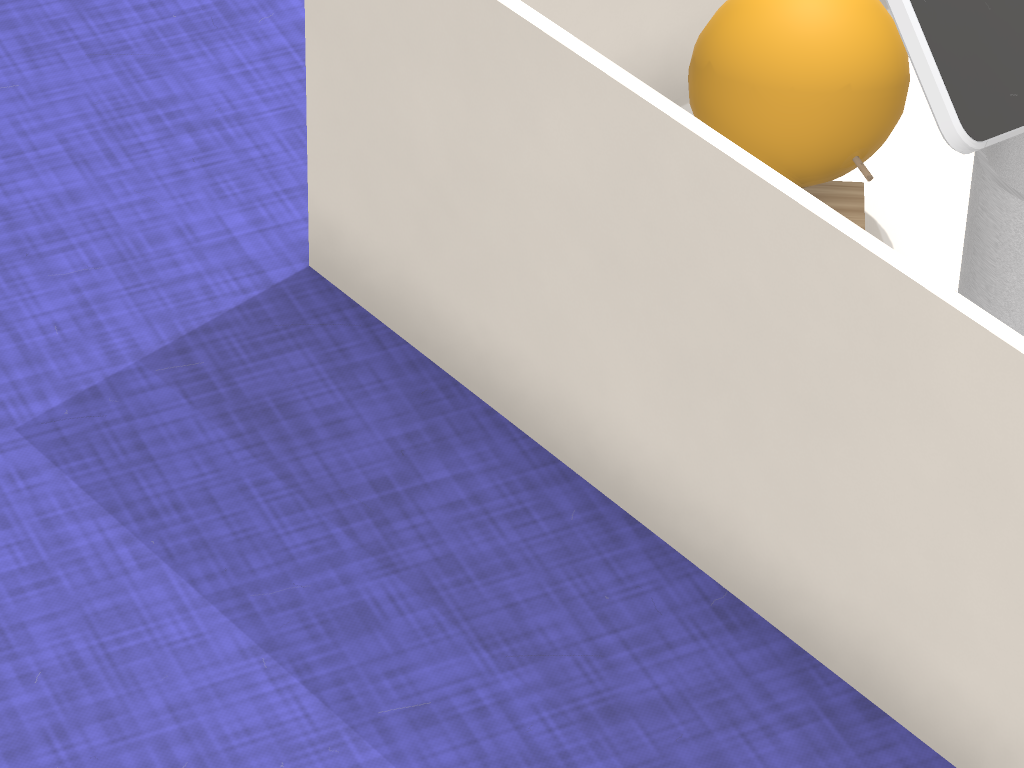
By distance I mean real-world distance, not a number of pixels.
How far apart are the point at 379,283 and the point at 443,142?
89 millimetres

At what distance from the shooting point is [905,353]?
1.104 metres

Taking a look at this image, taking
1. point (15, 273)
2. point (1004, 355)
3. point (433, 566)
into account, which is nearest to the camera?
point (1004, 355)

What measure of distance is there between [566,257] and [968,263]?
0.148 metres

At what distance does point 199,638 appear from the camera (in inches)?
47.60

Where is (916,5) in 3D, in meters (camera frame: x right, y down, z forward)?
(0.130, -0.122, 1.184)

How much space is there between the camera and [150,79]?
4.801ft

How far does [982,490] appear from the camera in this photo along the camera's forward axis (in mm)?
1101

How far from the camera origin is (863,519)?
115.5cm

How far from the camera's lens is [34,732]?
46.19 inches

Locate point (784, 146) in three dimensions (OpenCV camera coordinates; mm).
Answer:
(98, -86, 1326)

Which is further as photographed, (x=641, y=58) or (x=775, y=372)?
(x=641, y=58)

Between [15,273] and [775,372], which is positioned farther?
[15,273]

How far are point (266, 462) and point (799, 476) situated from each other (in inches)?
8.14

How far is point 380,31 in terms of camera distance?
1.265m

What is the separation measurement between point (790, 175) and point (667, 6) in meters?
0.116

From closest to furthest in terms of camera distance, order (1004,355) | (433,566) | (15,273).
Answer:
(1004,355) → (433,566) → (15,273)

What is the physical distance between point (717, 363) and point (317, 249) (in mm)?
227

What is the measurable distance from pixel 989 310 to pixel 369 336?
0.227 m

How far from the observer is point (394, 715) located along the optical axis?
1183 mm

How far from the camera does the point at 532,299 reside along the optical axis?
4.123 feet

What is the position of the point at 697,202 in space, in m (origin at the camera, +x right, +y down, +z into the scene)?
(0.058, -0.057, 1.158)

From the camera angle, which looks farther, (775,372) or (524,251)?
(524,251)
